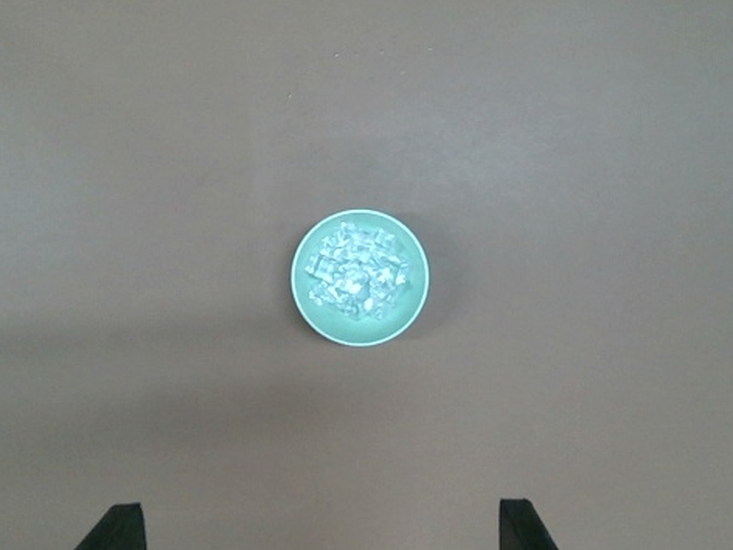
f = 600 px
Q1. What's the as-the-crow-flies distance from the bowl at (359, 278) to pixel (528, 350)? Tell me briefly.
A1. distance from the bowl at (359, 278) to pixel (528, 350) is roughly 7.9in

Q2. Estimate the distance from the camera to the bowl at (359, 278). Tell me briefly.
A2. The bowl at (359, 278) lies at roughly 24.7in from the camera.

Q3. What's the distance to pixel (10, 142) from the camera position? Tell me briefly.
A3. The distance from the camera to pixel (10, 142) is 24.9in.

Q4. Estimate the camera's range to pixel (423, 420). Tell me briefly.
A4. Looking through the camera, pixel (423, 420) is about 26.0in away.

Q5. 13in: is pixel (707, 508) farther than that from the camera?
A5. Yes.

